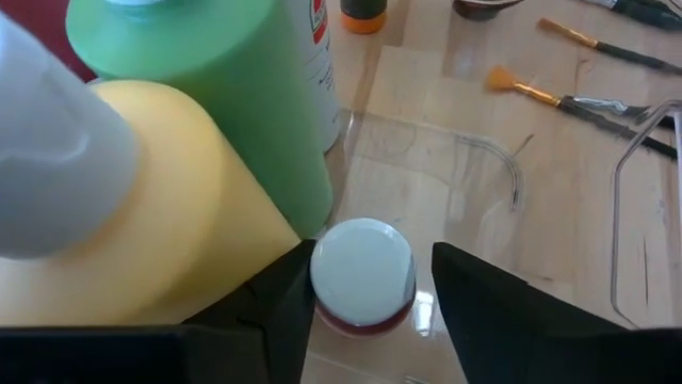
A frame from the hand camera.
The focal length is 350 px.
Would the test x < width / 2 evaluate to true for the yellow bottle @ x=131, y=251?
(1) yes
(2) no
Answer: 1
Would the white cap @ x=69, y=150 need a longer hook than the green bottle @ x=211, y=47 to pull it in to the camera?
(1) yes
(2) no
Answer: 2
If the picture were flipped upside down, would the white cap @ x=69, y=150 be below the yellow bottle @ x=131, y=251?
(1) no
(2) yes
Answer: 2
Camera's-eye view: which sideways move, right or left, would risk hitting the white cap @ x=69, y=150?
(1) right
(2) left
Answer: 2
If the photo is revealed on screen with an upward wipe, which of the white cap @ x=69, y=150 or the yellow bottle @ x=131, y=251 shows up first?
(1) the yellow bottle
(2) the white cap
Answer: 1
